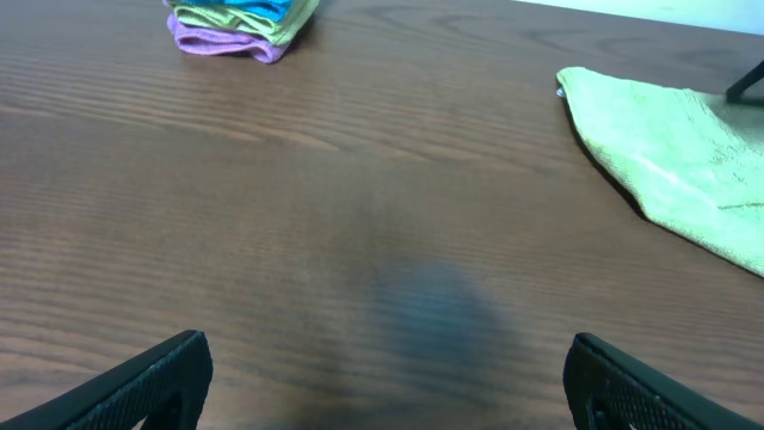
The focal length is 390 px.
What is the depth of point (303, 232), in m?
0.254
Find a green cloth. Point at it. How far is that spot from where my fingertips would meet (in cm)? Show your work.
Where the fingertips would meet: at (381, 353), depth ≈ 9.5 cm
Green cloth: at (213, 17), depth ≈ 34.1 cm
Forward = object depth - fingertip depth = 34.1 - 9.5 = 24.6 cm
Right of the fingertips ≈ -15.2 cm
Down from the fingertips ≈ -21.0 cm
Distance = √(forward² + right² + down²) = √(24.6² + (-15.2)² + (-21.0)²) = 35.7 cm
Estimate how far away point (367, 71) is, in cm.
38.2
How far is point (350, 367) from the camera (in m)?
0.204
